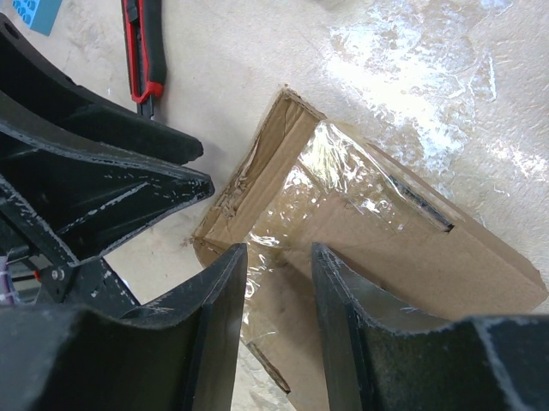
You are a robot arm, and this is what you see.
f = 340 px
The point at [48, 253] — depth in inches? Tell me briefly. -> It's roughly 6.3 in from the lens.
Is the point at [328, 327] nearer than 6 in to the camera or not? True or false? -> true
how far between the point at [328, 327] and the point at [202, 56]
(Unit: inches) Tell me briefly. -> Around 9.2 in, point to point.
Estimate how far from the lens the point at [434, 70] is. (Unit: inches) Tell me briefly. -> It's roughly 6.9 in from the lens.
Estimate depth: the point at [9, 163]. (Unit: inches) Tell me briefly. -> I'd estimate 5.4 in.
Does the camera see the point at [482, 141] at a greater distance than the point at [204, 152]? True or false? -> false
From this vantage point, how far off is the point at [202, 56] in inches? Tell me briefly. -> Approximately 10.3 in.
